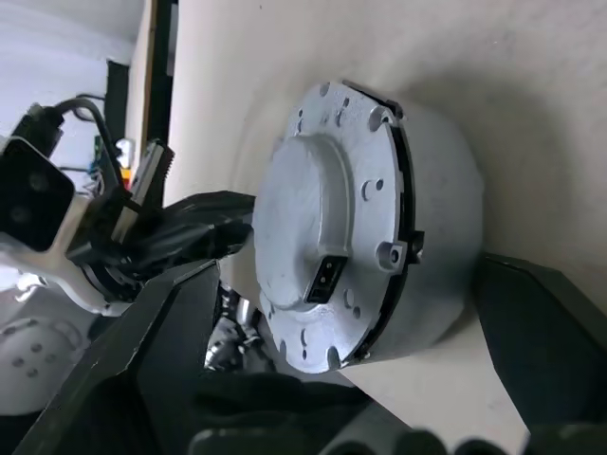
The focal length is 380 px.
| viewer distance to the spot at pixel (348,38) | 6 in |
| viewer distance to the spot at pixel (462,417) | 4 in |
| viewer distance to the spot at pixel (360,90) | 4 in |
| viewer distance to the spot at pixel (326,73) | 7 in |
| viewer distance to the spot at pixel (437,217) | 3 in |
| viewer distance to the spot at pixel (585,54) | 3 in |
